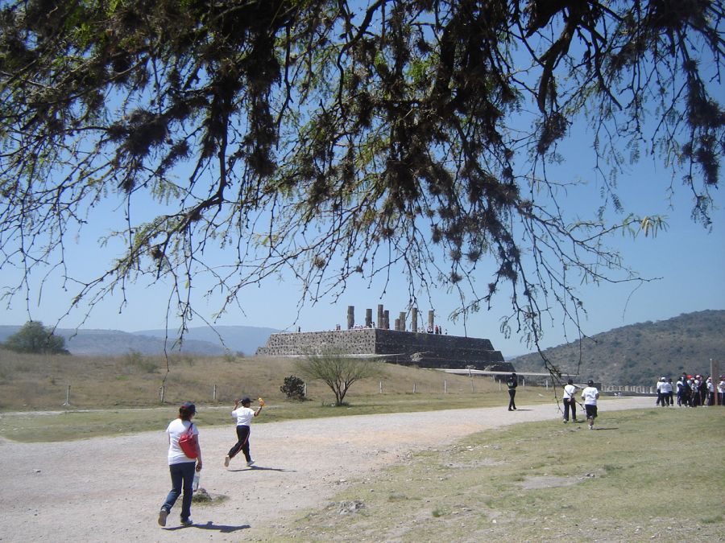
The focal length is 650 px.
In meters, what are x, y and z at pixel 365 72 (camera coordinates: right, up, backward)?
(0.02, 1.57, -5.14)

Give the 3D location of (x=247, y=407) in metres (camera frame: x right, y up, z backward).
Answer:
(-2.24, -2.65, -12.73)

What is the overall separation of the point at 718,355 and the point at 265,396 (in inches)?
2064

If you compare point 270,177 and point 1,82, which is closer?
point 1,82

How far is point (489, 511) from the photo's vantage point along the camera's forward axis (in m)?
7.84

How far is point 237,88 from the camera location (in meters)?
4.09

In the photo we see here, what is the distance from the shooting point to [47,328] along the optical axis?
3213 millimetres

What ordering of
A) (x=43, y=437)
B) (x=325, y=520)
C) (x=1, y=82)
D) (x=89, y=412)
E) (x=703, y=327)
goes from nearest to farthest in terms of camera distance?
(x=1, y=82) < (x=325, y=520) < (x=43, y=437) < (x=89, y=412) < (x=703, y=327)

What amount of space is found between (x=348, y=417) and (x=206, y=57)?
21783mm

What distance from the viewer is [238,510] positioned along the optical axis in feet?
29.5

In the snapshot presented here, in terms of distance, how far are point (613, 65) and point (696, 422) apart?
44.6ft

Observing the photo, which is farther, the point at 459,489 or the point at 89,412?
the point at 89,412

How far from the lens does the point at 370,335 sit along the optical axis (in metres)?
55.3

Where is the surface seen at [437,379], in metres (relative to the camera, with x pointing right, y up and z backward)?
(5.33, -7.72, -46.69)

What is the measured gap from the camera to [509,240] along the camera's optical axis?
12.8 ft

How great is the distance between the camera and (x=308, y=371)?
3203 centimetres

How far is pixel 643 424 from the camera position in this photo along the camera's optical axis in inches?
696

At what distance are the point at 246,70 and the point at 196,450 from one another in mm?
5538

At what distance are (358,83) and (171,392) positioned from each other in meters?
27.9

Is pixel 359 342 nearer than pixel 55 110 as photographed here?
No

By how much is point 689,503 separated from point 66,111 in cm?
694

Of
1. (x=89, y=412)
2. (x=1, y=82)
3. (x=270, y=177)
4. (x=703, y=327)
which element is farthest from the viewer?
(x=703, y=327)

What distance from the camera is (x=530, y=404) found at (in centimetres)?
3269
